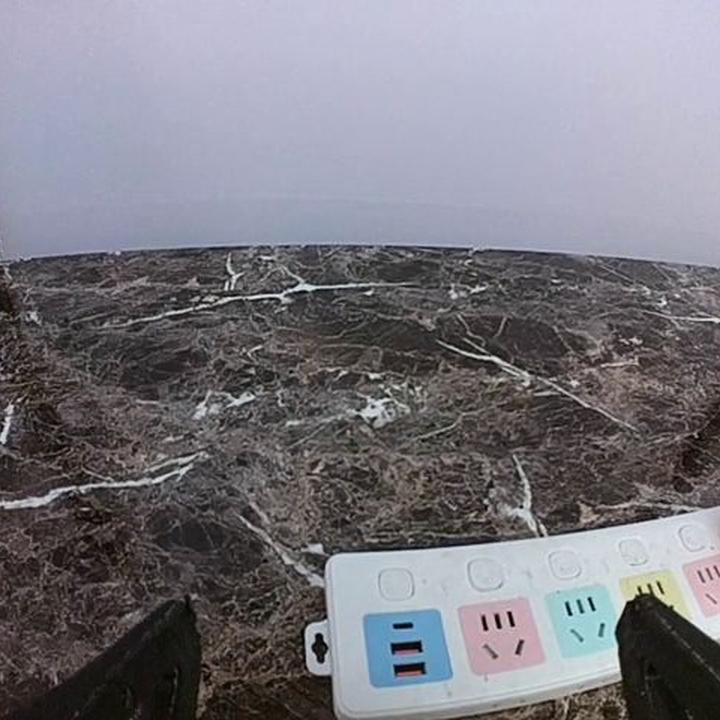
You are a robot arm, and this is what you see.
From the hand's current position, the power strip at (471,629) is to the right.
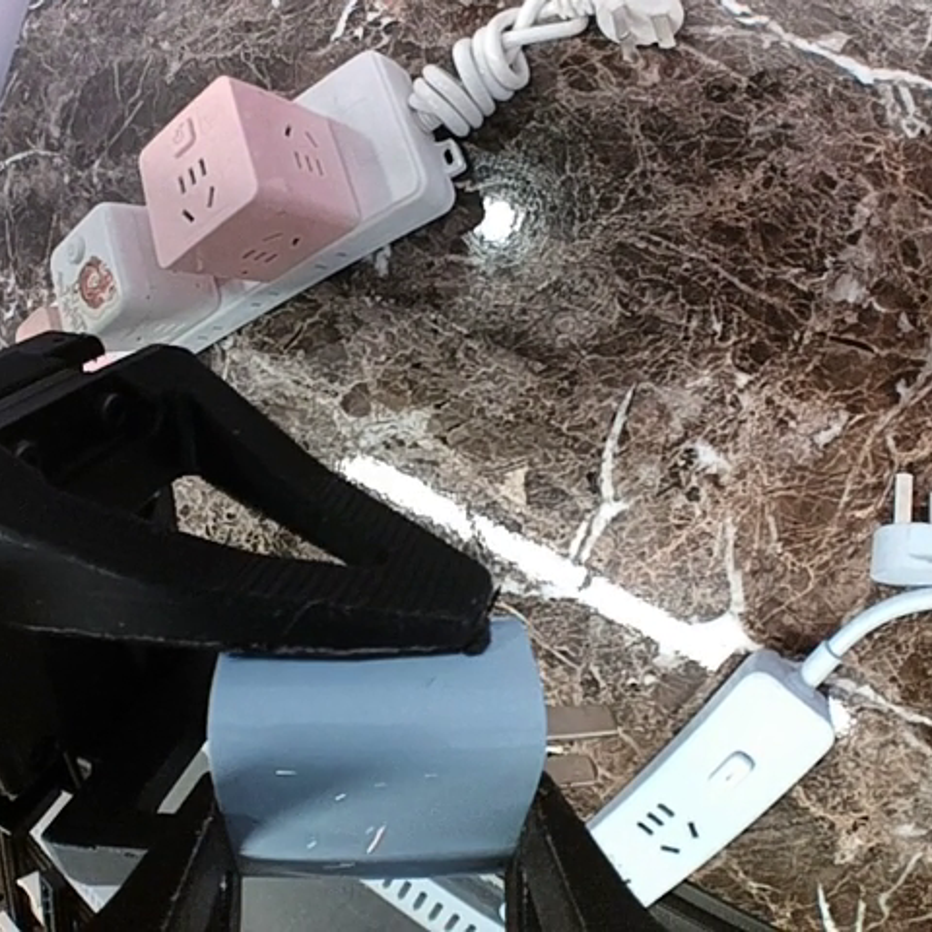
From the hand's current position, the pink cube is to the left.
